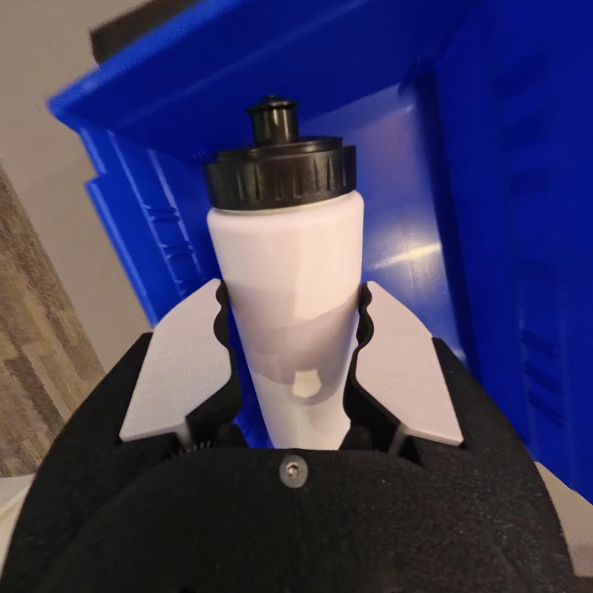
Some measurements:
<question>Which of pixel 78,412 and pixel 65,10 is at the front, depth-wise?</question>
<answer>pixel 78,412</answer>
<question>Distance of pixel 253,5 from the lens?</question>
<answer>about 3.7 inches</answer>
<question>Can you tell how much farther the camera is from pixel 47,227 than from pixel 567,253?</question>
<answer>about 5.2 inches</answer>
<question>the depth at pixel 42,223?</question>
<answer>about 9.6 inches</answer>
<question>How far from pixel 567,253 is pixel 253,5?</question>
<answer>about 6.6 inches</answer>
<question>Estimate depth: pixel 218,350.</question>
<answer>about 3.2 inches</answer>
